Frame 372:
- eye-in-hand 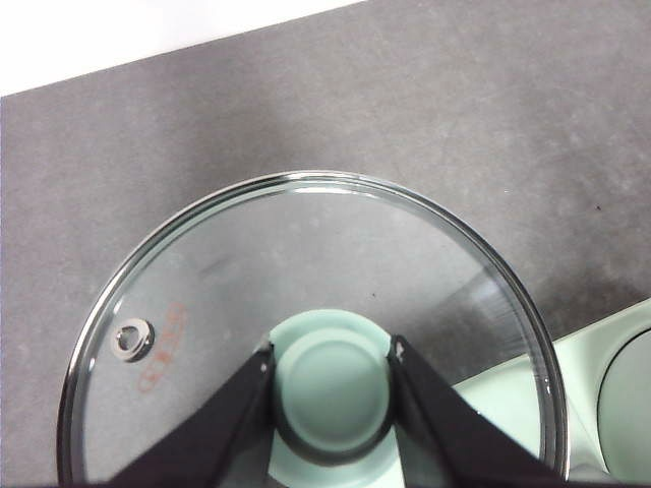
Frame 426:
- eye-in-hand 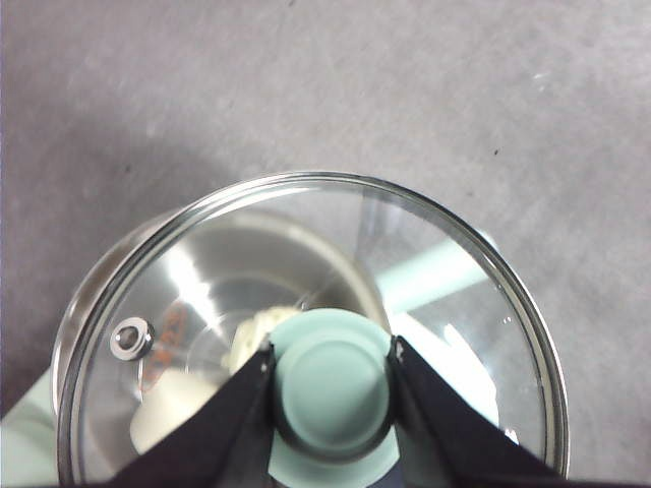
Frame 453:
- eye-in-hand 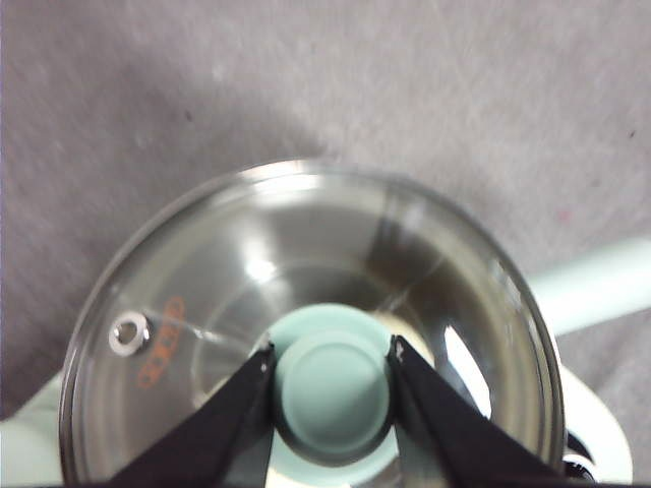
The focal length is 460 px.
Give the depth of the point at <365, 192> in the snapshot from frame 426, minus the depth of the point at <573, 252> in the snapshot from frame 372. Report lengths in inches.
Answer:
-9.2 inches
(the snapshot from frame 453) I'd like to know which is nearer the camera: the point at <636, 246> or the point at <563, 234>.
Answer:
The point at <636, 246>
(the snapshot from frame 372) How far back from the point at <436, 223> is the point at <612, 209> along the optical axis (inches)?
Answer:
10.0 inches
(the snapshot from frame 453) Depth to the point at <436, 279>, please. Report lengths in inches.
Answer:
6.8 inches
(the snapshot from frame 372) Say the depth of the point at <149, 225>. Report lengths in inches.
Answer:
15.2 inches
